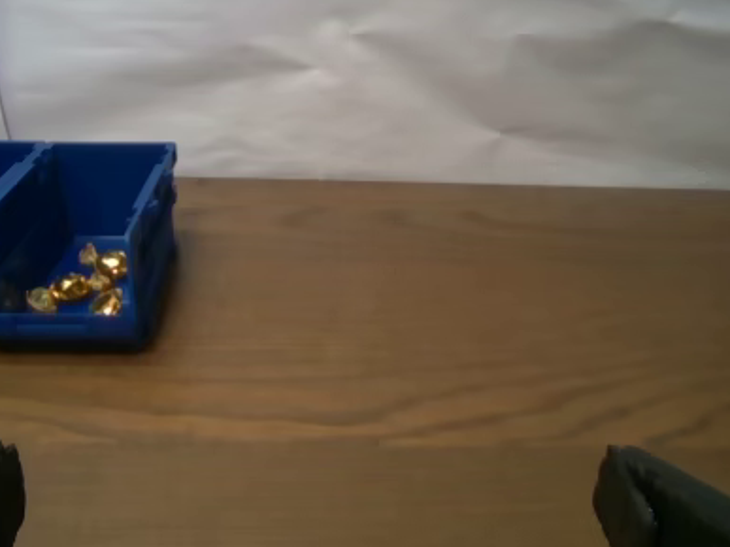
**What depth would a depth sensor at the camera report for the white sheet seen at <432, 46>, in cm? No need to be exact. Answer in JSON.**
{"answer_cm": 54}

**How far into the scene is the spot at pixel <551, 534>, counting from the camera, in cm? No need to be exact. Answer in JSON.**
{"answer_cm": 29}

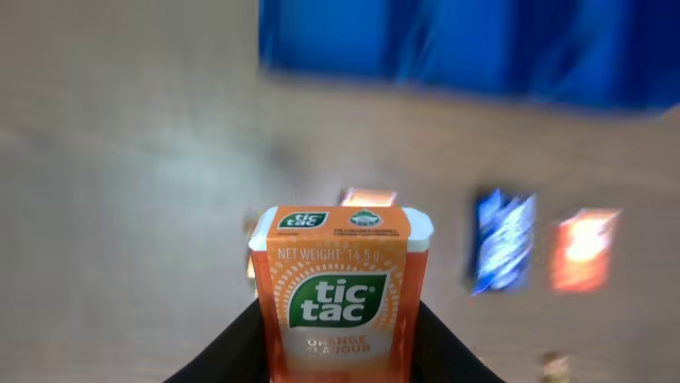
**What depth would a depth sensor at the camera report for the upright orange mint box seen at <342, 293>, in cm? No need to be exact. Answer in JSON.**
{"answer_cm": 7}

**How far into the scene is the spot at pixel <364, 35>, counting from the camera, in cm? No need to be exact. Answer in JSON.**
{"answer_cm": 25}

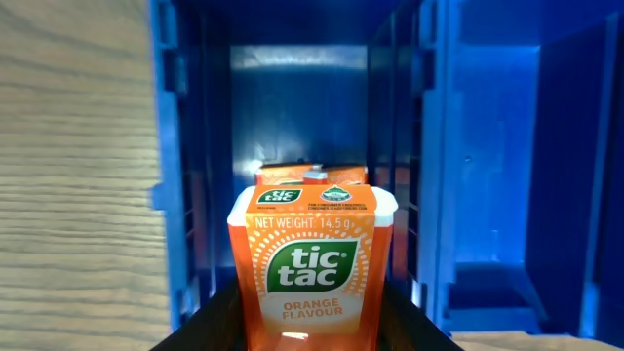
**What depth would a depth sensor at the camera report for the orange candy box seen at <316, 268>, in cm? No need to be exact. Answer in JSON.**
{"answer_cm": 7}

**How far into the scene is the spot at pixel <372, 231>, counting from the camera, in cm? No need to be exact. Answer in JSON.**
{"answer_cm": 7}

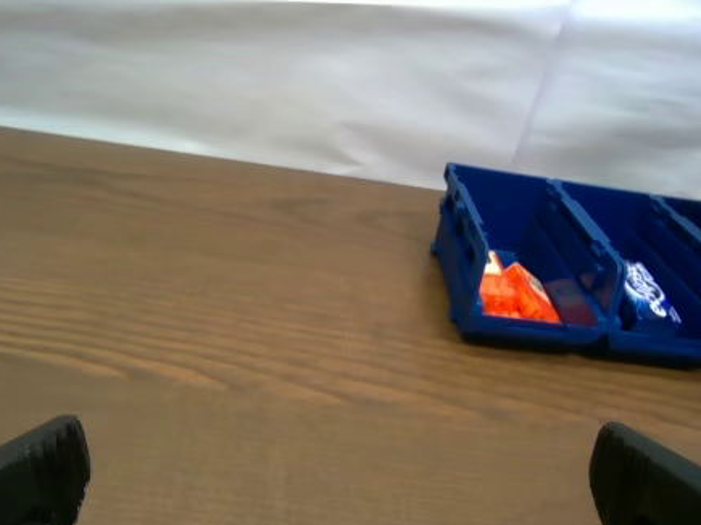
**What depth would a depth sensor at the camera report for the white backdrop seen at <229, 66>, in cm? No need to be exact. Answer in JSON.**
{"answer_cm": 54}

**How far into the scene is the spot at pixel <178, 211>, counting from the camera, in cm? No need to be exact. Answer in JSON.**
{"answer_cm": 48}

